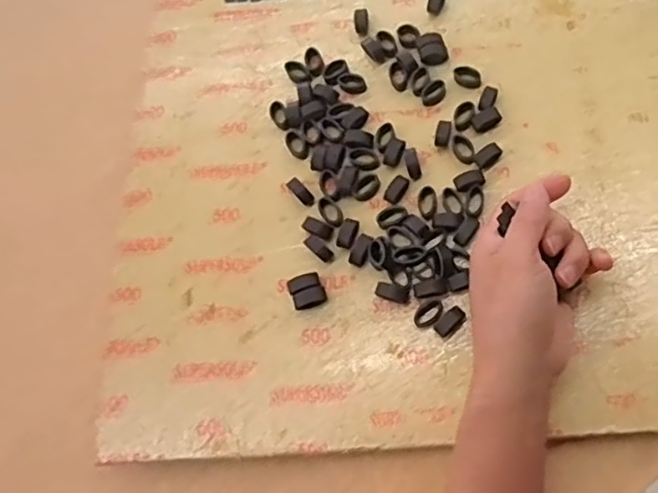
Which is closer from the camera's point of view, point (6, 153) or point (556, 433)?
point (556, 433)

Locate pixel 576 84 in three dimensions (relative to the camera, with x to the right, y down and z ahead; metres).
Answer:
(0.186, -0.122, 0.439)

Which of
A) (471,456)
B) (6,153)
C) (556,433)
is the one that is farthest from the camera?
(6,153)

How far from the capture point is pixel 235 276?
0.462 metres

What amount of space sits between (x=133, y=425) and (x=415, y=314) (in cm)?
19.4

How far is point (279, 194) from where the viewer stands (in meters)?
0.477

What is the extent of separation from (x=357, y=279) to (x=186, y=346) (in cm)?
12.0

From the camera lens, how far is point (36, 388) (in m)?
0.483

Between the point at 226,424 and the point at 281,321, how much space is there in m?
0.073

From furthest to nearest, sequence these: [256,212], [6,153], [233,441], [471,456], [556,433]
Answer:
[6,153] > [256,212] > [233,441] > [556,433] > [471,456]

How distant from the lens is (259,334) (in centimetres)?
44.7

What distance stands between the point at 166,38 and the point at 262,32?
0.077 m

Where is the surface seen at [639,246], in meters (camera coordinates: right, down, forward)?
(0.210, 0.001, 0.392)

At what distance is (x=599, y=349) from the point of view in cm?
38.1

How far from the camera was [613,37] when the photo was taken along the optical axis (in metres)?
0.443

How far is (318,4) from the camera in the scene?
0.526 metres

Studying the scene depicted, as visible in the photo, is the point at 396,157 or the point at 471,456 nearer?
the point at 471,456

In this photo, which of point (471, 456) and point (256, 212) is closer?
point (471, 456)

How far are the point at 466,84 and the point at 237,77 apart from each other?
0.181 meters

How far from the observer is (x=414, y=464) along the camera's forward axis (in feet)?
1.308

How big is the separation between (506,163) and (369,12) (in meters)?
0.176

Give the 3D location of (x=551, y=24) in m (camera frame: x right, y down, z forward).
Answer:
(0.175, -0.175, 0.462)

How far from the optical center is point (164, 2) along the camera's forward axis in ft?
1.849
